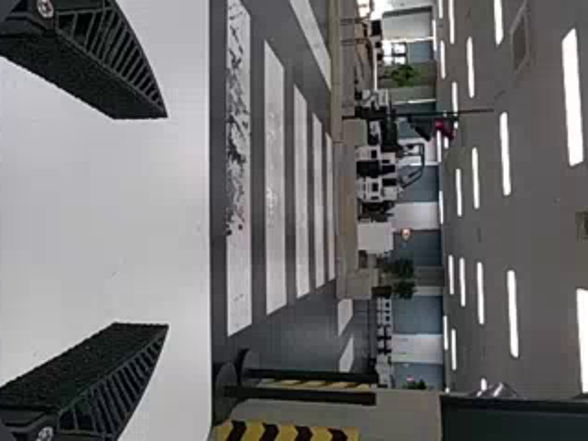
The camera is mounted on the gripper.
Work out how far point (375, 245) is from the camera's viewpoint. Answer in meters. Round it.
8.84
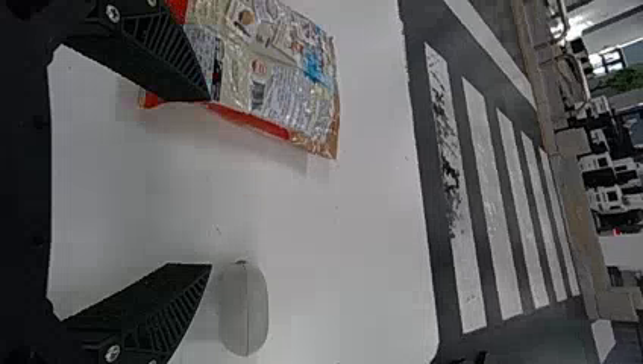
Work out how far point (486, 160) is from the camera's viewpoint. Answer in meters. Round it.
3.19
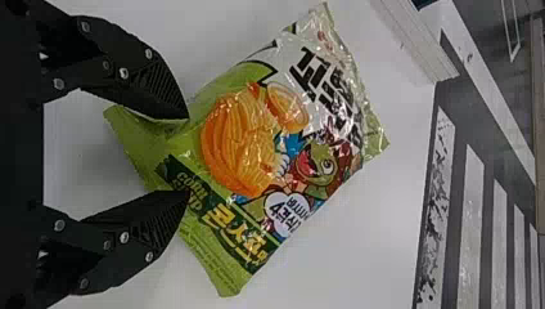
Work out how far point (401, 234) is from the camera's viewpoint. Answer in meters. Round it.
0.43
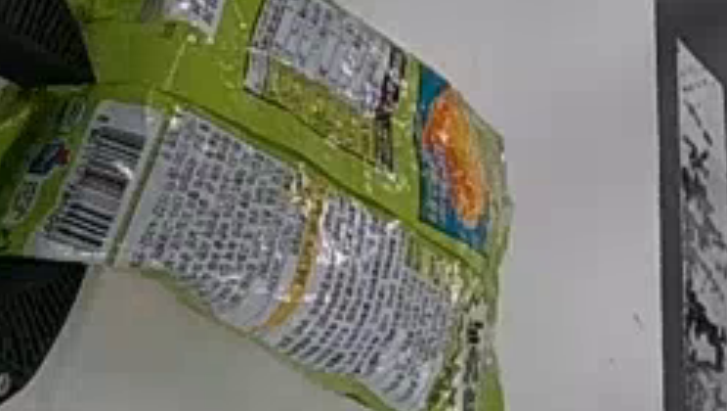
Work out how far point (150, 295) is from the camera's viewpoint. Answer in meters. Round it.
0.22
